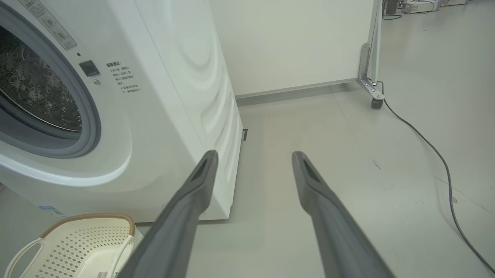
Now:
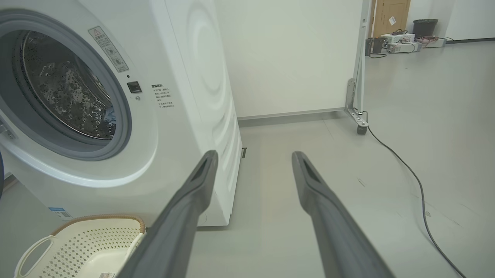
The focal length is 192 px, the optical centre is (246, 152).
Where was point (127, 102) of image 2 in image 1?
[86, 89]
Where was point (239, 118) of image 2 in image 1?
[237, 96]
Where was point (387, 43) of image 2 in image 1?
[402, 2]
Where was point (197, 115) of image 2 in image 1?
[175, 98]
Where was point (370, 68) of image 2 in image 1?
[385, 31]
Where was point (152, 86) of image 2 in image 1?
[108, 65]
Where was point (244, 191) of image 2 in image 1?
[246, 179]
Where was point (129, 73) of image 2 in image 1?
[79, 50]
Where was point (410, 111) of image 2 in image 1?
[432, 79]
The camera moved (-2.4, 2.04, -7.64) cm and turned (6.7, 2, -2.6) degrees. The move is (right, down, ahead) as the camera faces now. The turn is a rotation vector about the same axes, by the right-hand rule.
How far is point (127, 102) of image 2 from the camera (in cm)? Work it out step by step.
Same point in image 1: (86, 89)
Lens distortion: small
With the camera's turn undone = (86, 89) rotated by (-6.7, -2, 2.6) degrees = (82, 104)
Shift in x = 82 - 127 = -45 px
Pixels from centre = 82 - 246 = -164 px
Depth = (focal length * move right - pixels from centre * move ahead) / shift = (192 * (-2.4) - (-164) * (-7.64)) / (-45) = (-460.8 - 1252.96) / (-45) = -1713.76 / (-45) = 38.1 cm
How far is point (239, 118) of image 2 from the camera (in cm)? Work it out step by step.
Same point in image 1: (237, 96)
Lens distortion: small
With the camera's turn undone = (237, 96) rotated by (-6.7, -2, 2.6) degrees = (233, 119)
Shift in x = 233 - 239 = -6 px, too small to triangulate
Estimated depth: about 104.4 cm
